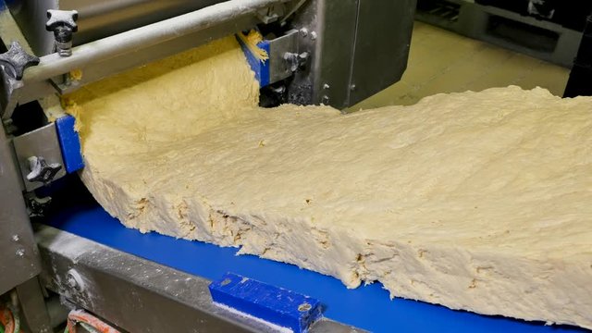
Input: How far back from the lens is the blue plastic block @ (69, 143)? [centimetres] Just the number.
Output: 148.9
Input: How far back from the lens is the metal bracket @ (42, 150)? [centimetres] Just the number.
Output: 144.3
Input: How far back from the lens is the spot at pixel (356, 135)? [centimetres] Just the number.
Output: 155.2
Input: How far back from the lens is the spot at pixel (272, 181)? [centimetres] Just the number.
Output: 146.2
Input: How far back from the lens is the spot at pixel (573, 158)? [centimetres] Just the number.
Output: 135.6
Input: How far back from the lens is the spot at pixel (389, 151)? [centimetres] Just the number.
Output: 146.5
